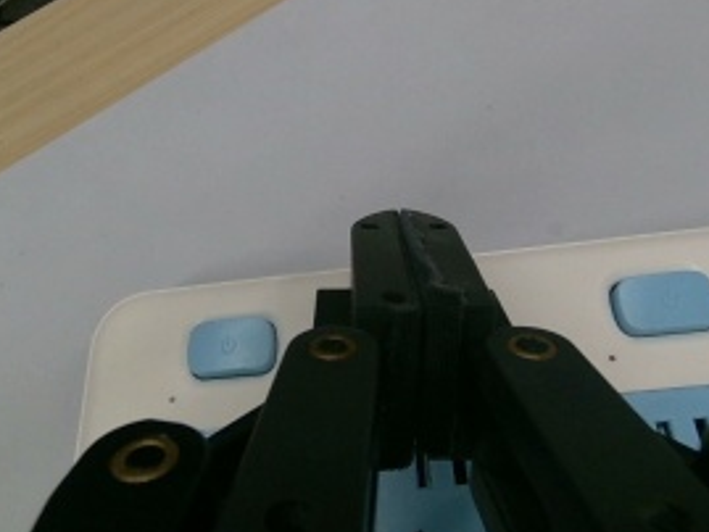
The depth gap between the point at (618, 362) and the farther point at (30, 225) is 6.9 cm.
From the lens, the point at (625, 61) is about 17.1 cm away.
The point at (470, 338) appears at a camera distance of 8.1 cm.
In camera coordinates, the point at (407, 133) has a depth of 17.0 cm.
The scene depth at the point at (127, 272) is 16.3 cm.
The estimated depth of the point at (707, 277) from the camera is 10.8 cm.
